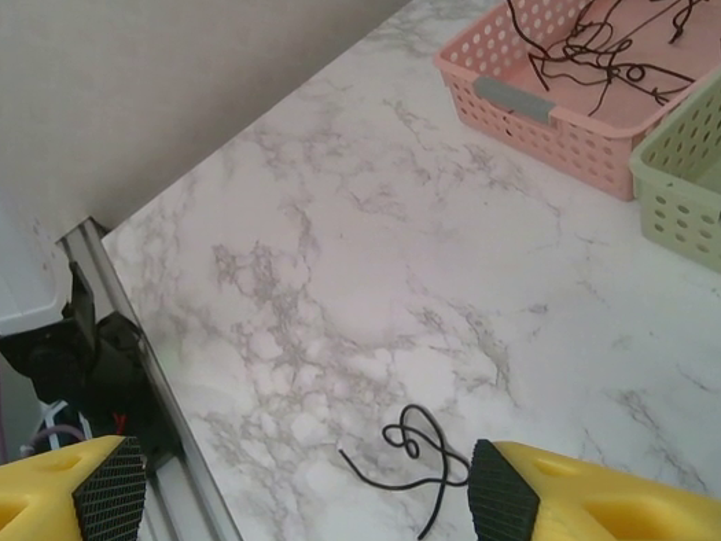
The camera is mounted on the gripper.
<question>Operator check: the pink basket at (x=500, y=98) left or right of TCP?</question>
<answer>right</answer>
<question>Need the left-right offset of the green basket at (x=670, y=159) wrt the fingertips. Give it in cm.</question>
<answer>right by 25.2 cm</answer>
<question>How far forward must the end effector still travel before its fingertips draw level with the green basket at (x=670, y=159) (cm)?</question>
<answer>about 29.8 cm</answer>
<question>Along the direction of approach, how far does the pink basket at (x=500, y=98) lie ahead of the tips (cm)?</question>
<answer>about 38.6 cm</answer>
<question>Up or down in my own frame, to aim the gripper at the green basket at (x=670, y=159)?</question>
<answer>down</answer>
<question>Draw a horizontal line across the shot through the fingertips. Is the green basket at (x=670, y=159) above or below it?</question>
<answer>above</answer>
